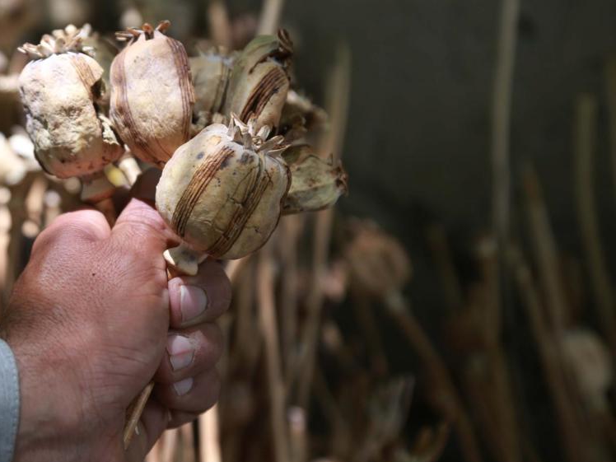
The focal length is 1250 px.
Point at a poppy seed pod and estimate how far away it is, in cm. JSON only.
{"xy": [224, 190], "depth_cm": 47.1}
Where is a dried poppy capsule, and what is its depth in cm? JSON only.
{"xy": [66, 108], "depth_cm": 49.1}
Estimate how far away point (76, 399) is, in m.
0.501
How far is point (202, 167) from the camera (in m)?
0.471
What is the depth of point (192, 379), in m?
0.542
